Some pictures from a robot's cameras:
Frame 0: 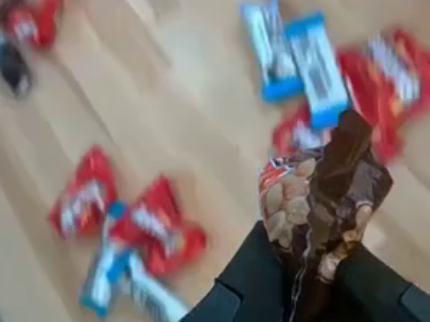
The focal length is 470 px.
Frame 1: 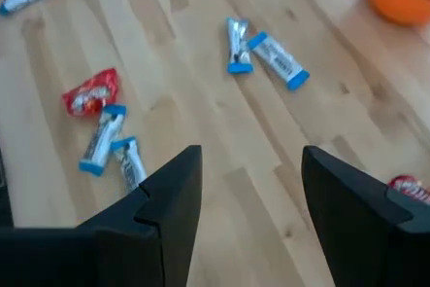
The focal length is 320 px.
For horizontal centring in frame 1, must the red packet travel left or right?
right
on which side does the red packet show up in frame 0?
left
